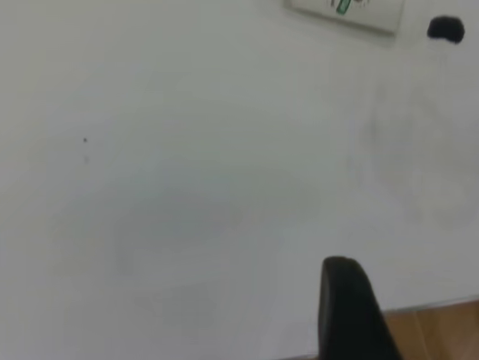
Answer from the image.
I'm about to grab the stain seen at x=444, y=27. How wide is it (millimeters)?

39 mm

